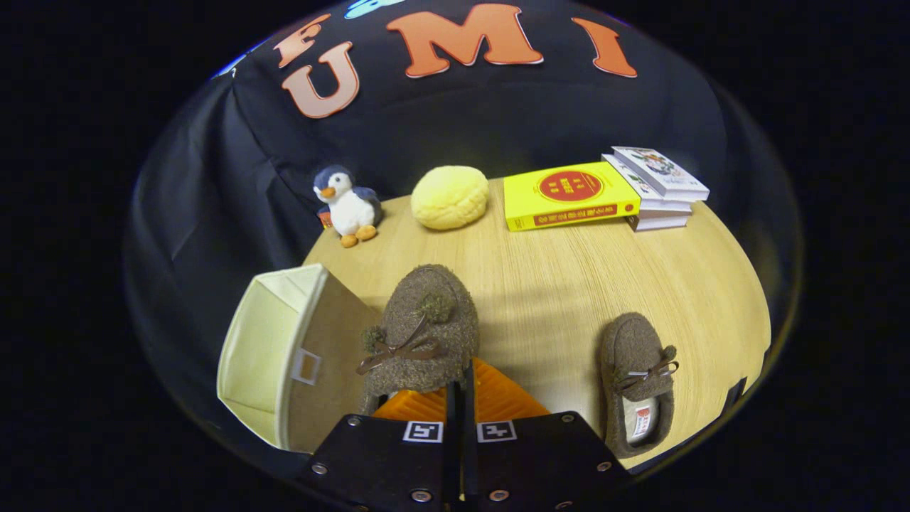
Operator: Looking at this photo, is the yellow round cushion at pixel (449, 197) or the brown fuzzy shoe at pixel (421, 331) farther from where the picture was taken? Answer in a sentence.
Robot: The yellow round cushion sits farther back.
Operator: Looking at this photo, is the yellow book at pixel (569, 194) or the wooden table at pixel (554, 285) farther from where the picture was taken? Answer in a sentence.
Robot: The yellow book sits farther back.
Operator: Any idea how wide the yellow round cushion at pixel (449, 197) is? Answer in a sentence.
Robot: I'd put it at 0.156 meters.
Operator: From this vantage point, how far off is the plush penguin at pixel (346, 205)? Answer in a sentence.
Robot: Its depth is about 0.500 meters.
